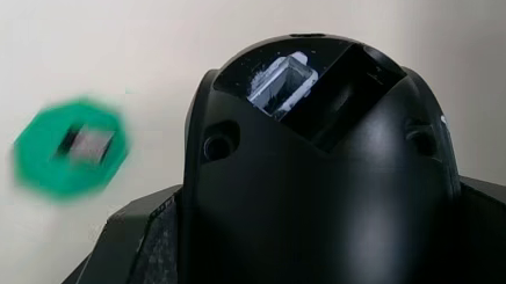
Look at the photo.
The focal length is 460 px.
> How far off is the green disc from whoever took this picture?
18.6 cm
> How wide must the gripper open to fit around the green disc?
4.5 cm
